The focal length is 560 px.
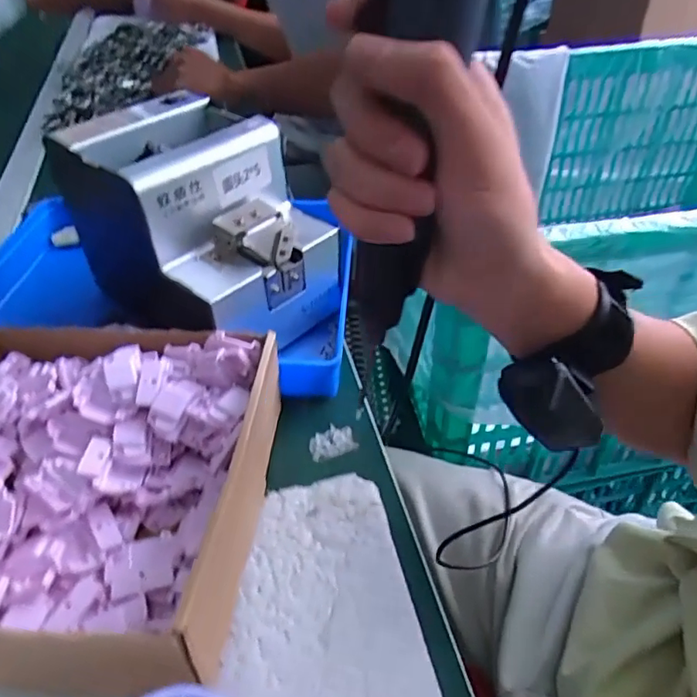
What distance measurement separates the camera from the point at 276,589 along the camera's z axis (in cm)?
30.4

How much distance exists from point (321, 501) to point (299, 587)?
53 mm

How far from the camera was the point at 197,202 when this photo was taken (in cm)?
38.7

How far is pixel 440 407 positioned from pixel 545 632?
0.758ft

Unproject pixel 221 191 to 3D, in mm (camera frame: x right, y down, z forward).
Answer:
(-90, -112, 397)

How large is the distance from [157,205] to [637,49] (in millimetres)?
802

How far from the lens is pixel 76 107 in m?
0.792

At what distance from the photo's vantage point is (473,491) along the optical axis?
518 mm

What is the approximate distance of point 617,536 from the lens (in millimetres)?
433

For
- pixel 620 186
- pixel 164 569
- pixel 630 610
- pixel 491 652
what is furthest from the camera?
pixel 620 186

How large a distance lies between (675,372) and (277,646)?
0.263m

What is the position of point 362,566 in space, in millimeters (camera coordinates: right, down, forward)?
(8, 121, 310)

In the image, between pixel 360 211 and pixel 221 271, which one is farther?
pixel 221 271

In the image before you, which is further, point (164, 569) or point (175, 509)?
point (175, 509)

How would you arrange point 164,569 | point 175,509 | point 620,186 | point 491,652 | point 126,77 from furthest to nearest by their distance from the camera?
point 620,186, point 126,77, point 491,652, point 175,509, point 164,569

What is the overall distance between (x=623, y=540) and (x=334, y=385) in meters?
0.253

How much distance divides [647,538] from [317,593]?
0.265 m

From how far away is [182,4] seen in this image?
3.992 feet

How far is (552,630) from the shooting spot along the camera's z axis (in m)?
0.424

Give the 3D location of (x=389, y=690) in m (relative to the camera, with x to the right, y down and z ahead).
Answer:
(0.019, 0.161, 0.263)

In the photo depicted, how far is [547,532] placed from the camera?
1.572ft

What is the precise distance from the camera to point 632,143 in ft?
3.093

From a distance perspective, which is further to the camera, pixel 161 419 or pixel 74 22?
pixel 74 22
